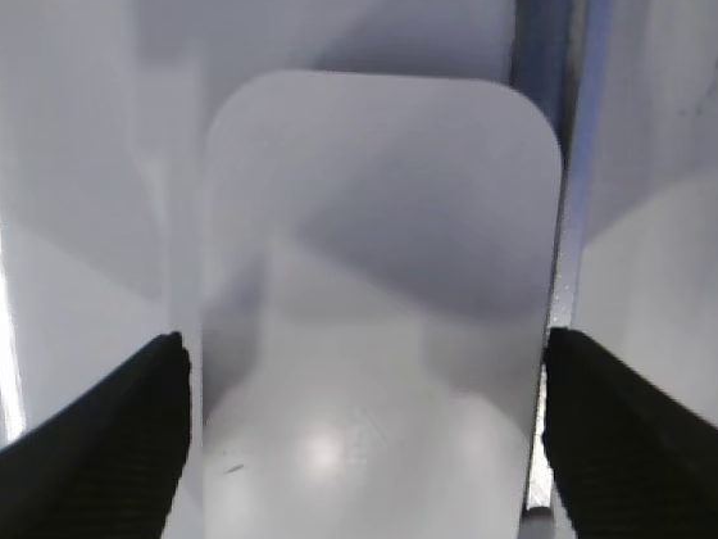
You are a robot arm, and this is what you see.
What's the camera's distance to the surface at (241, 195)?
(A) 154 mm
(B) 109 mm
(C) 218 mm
(B) 109 mm

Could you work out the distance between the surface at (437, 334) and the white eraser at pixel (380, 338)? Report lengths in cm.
1.0 cm

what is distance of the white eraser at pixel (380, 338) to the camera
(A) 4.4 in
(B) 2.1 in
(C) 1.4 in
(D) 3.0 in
(A) 4.4 in

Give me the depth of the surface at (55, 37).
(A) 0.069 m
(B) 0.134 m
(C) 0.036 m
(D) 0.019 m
(B) 0.134 m

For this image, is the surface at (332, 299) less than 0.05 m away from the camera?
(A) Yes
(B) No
(B) No

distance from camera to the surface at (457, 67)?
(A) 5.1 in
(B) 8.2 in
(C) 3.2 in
(A) 5.1 in

